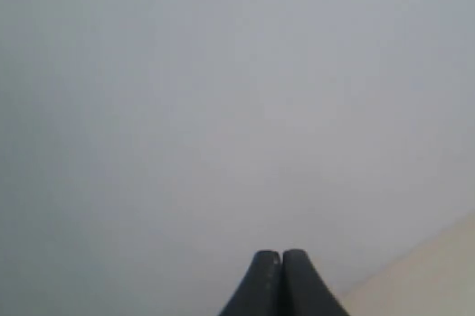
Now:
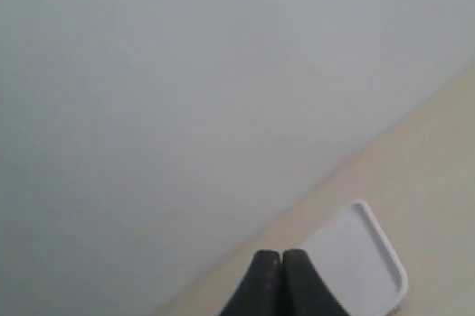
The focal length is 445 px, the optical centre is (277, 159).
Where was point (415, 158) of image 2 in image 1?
[402, 292]
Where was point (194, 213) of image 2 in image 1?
[184, 307]
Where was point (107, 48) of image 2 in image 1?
[155, 135]
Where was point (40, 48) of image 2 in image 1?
[103, 124]
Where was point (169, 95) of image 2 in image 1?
[194, 185]
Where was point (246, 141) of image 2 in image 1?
[250, 244]
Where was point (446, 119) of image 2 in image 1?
[437, 261]
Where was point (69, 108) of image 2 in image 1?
[107, 178]
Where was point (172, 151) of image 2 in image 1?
[182, 237]
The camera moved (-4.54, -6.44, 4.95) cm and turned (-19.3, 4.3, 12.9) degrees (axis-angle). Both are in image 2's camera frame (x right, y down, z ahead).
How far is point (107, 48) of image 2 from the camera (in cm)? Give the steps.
Same point in image 1: (155, 135)
Lens distortion: small
With the camera's turn undone = (155, 135) rotated by (19.3, -4.3, -12.9) degrees = (88, 10)
Disparity in y = 10 - 48 = -38 px
Pixels from centre = 10 - 159 = -149 px
Depth = (focal length · move down - pixels from centre · move ahead) / disparity = (445 · (-6.44) - (-149) · 4.95) / (-38) = (-2865.8 - (-737.55)) / (-38) = -2128.25 / (-38) = 56.0 cm
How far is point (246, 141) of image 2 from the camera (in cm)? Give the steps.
Same point in image 1: (250, 244)
Lens distortion: small
With the camera's turn undone = (250, 244) rotated by (19.3, -4.3, -12.9) degrees = (219, 102)
Disparity in y = 102 - 141 = -39 px
Pixels from centre = 102 - 159 = -57 px
Depth = (focal length · move down - pixels from centre · move ahead) / disparity = (445 · (-6.44) - (-57) · 4.95) / (-39) = (-2865.8 - (-282.15)) / (-39) = -2583.65 / (-39) = 66.2 cm
